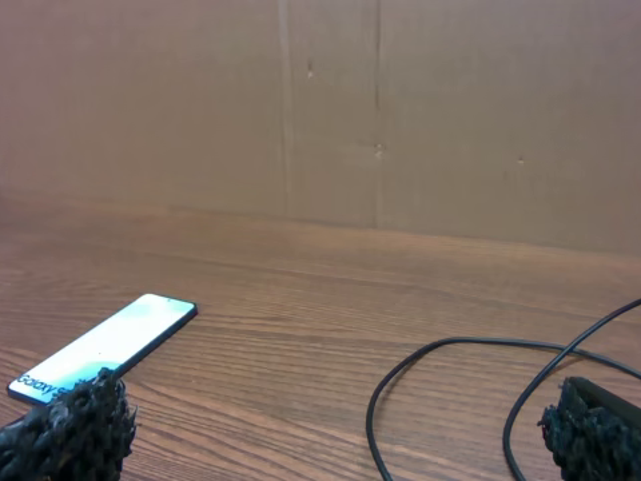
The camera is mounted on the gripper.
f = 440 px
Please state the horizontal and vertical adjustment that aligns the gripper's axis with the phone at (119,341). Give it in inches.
It's 8.6 in left and 7.3 in down in the gripper's frame.
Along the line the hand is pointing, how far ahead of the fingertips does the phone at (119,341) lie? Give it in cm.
About 25.6 cm along the axis.
